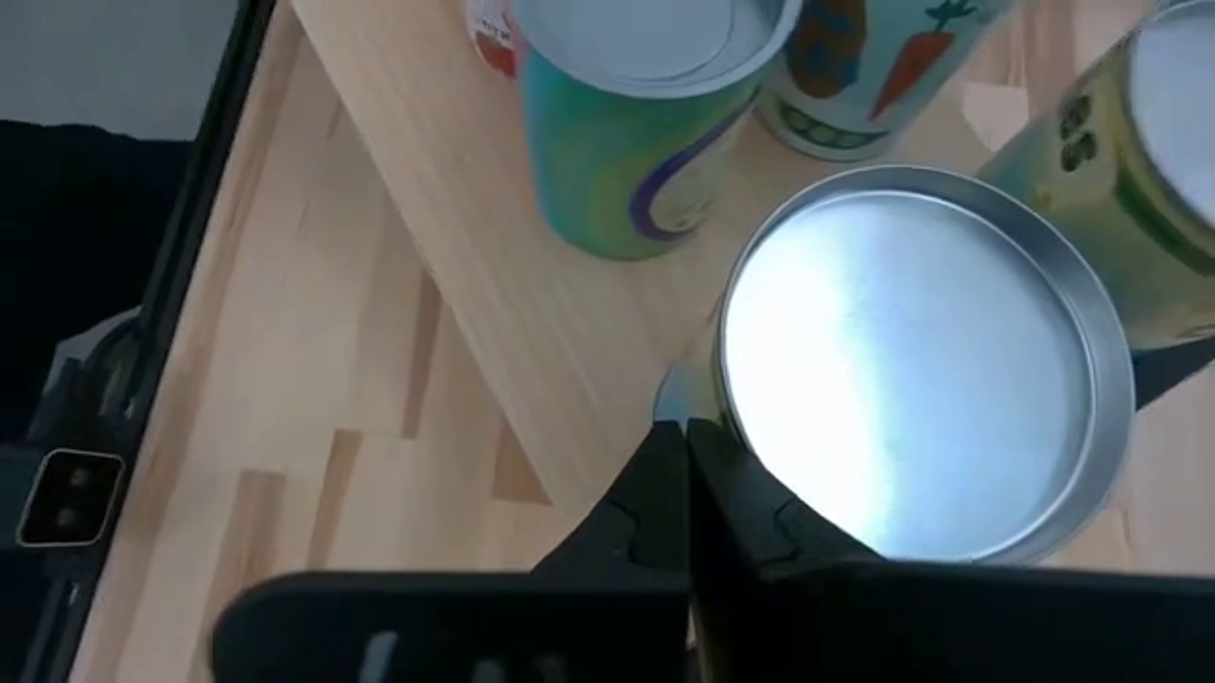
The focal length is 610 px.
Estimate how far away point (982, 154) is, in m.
0.223
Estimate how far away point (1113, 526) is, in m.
0.335
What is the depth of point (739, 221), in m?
0.209
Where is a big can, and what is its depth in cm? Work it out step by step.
Pixel: (919, 361)
Edge pixels: (748, 244), (1109, 485)
Size in pixels = sqrt((1109 - 748)**2 + (485 - 244)**2) = 434 px
Physical size ~ 7.5 cm
Depth = focal length * physical size / size in pixels = 610 * 7.5 / 434 = 10.5 cm
